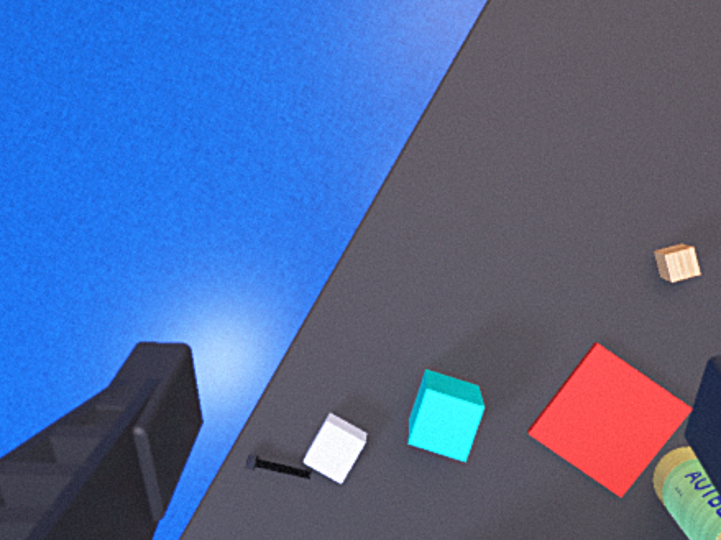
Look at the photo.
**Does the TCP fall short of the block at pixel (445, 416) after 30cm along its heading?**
no

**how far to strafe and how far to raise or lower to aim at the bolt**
8.7cm left and 23.2cm down

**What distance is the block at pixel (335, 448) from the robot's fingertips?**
28.8cm

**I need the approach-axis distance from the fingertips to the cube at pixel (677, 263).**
22.1cm

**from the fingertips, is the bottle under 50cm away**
yes

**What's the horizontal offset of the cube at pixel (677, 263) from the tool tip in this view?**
15.6cm right

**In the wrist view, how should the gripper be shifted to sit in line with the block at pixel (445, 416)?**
2.1cm right and 17.3cm down

